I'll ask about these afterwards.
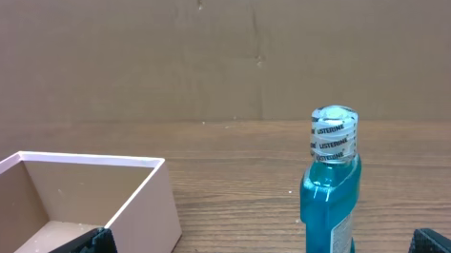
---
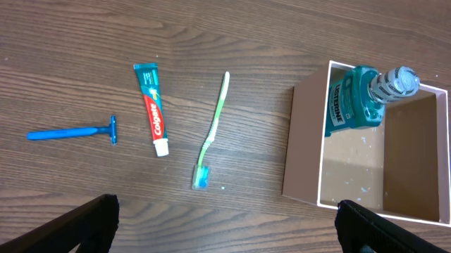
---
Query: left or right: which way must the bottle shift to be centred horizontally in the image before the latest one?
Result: left
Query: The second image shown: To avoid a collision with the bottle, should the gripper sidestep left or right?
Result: left
